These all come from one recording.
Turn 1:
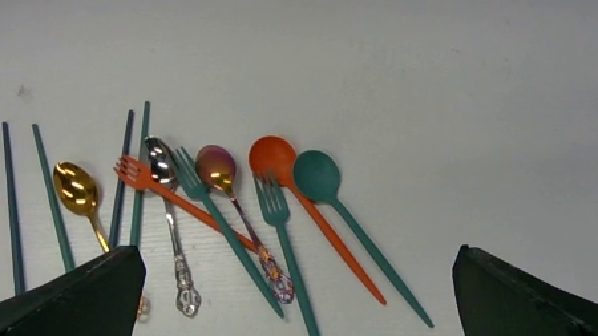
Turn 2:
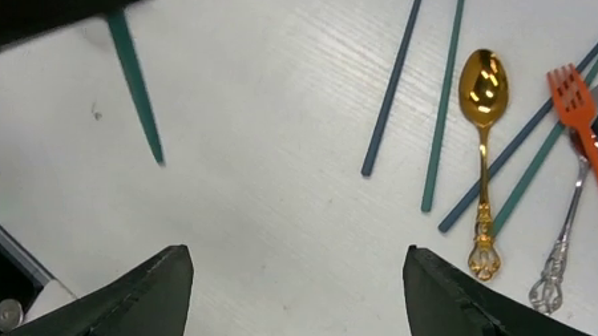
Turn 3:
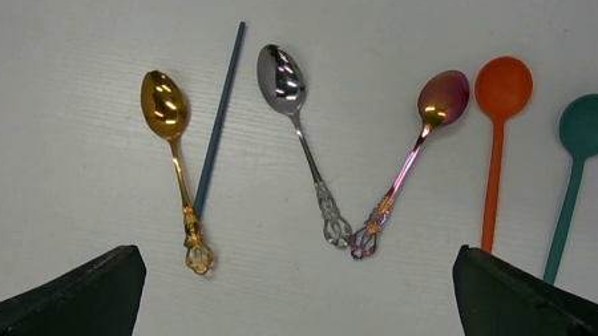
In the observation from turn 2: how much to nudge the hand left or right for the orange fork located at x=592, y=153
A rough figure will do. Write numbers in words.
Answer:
Twenty centimetres right
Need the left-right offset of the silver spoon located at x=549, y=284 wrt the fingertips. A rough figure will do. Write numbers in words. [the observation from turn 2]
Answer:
Seventeen centimetres right
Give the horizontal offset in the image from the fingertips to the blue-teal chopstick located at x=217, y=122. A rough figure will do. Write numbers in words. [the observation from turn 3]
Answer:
Six centimetres left
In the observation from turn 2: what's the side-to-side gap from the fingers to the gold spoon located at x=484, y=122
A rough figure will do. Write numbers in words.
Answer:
Thirteen centimetres right
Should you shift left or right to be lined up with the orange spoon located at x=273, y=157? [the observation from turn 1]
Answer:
Left
